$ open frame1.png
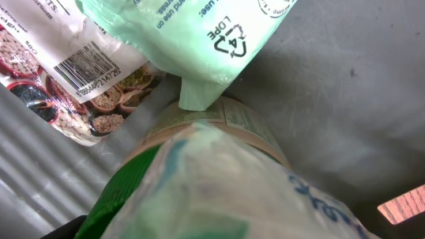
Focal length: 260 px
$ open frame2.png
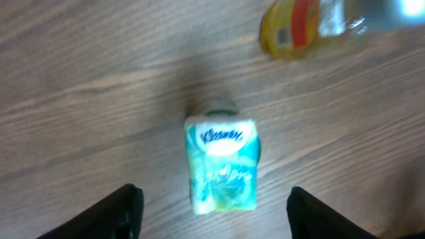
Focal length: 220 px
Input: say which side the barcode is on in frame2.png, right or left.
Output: right
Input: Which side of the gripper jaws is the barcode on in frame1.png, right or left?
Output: left
